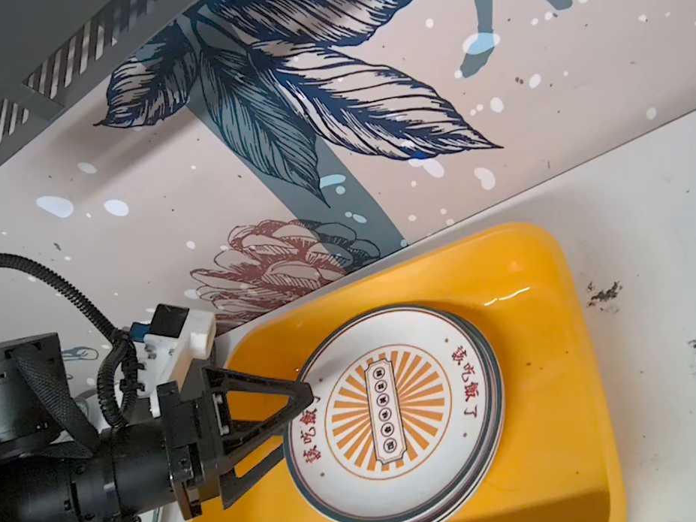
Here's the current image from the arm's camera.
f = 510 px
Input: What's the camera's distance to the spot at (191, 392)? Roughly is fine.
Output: Its depth is about 35 cm.
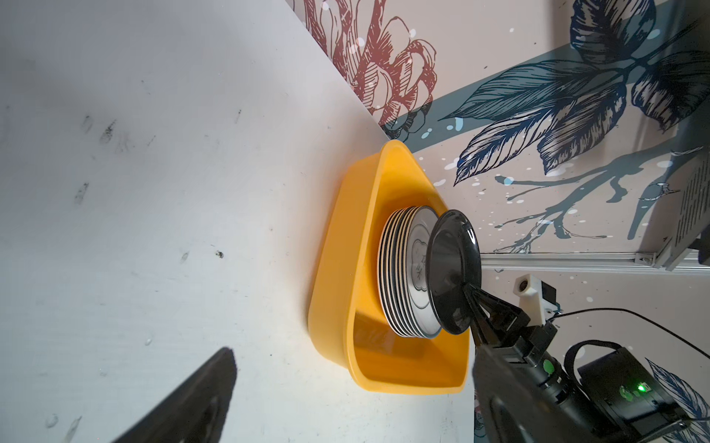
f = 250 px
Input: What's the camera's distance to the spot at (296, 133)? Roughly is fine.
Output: Its depth is about 27 cm.
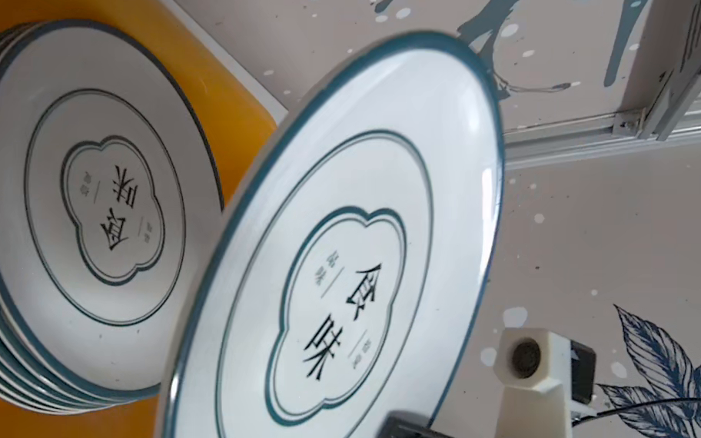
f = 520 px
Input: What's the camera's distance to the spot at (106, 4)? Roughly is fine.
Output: Its depth is about 26 cm.
